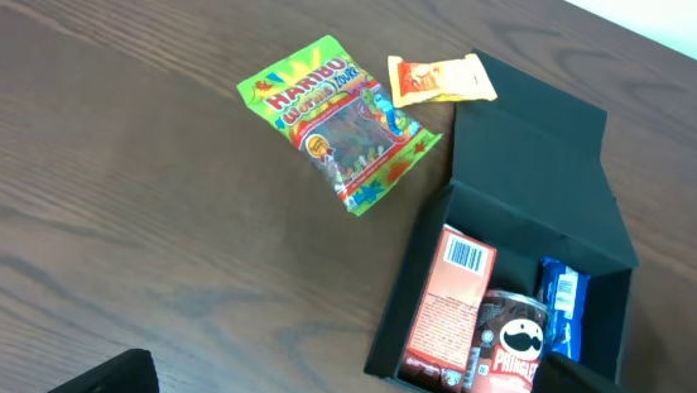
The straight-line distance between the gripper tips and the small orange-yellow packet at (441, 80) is 0.439 m.
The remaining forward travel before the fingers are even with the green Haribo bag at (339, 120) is 0.365 m.
